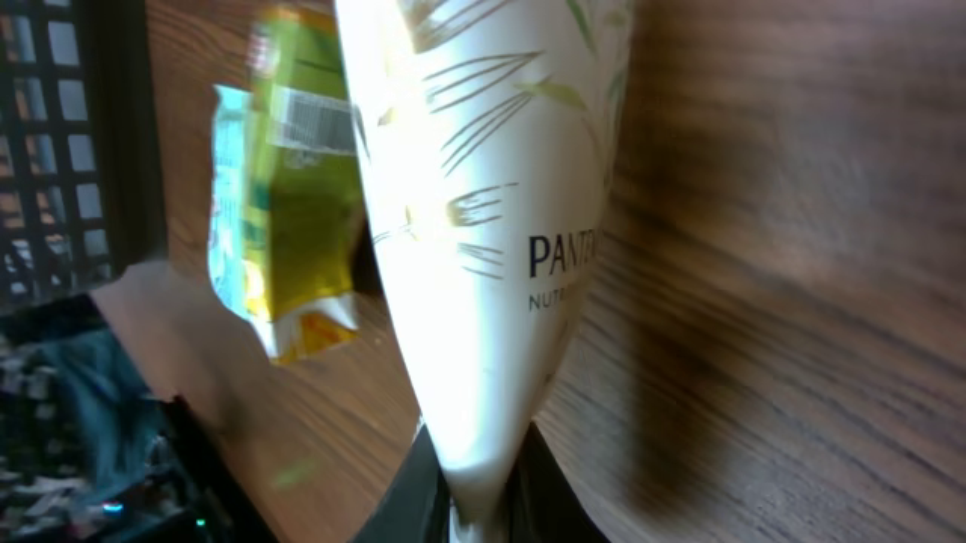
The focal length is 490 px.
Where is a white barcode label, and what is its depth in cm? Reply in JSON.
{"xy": [313, 118], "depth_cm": 16.4}
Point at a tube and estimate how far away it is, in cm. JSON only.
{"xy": [488, 77], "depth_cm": 6.5}
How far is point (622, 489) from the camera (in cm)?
16.6
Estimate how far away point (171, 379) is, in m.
0.508
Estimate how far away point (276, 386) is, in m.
0.335
